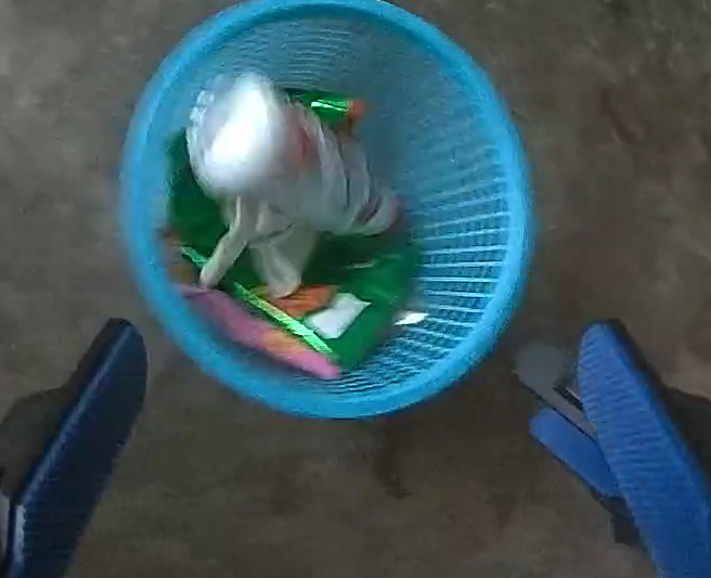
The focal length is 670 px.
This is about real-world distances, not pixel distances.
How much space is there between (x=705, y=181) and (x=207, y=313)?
749 millimetres

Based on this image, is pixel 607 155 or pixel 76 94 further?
pixel 607 155

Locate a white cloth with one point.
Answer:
(263, 247)

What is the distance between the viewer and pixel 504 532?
683 mm

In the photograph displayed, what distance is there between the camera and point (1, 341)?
0.491 m

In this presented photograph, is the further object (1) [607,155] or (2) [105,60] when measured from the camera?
(1) [607,155]

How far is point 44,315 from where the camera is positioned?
19.96 inches

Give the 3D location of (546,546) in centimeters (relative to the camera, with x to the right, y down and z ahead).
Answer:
(21.4, 30.1, 70.6)

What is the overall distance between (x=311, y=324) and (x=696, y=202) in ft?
2.112

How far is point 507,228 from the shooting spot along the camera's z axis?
43.5 centimetres

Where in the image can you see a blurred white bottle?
(285,161)

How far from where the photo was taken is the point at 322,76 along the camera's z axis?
18.15 inches

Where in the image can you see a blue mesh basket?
(464, 302)

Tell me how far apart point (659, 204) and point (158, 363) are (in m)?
0.638

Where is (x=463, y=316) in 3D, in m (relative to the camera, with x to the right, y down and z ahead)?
(0.072, 0.019, 0.448)

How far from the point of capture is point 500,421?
0.681 m

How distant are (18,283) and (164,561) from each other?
0.268 m

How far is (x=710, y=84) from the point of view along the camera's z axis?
34.39 inches

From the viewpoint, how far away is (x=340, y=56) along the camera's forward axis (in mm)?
442

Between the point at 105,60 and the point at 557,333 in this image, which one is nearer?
the point at 105,60
